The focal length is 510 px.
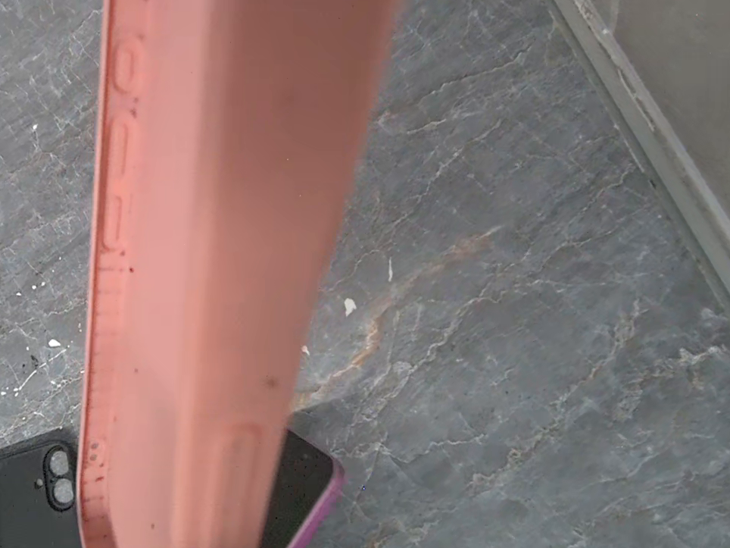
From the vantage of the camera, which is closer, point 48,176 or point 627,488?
point 627,488

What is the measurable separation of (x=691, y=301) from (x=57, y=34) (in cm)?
49.0

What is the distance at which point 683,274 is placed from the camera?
14.66 inches

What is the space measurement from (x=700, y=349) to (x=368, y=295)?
179 millimetres

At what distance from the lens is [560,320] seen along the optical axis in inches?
14.00

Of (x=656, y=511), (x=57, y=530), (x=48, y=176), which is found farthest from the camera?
(x=48, y=176)

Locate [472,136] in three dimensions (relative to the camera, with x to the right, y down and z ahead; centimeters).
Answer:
(6.2, -8.2, 39.6)

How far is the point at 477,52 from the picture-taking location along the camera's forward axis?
0.420m

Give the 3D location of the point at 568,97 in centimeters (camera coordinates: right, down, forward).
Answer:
(12.0, -10.3, 41.1)

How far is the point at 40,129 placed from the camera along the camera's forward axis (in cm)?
37.7

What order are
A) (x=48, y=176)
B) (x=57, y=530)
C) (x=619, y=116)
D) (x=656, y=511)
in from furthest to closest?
(x=619, y=116)
(x=48, y=176)
(x=656, y=511)
(x=57, y=530)

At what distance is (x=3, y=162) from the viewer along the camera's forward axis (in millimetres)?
364

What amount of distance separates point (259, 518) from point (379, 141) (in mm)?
345

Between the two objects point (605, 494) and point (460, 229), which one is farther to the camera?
point (460, 229)

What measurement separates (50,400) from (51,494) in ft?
0.199

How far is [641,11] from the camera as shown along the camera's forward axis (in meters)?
0.448

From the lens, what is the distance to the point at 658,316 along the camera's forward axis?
0.362 m

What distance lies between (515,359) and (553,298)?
0.140ft

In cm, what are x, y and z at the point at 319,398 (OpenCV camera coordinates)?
(-3.0, 7.3, 32.4)

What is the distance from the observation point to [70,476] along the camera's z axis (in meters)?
0.285

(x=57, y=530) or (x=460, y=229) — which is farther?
(x=460, y=229)

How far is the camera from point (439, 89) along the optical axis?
1.339 ft

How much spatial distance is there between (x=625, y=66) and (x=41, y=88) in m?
0.434
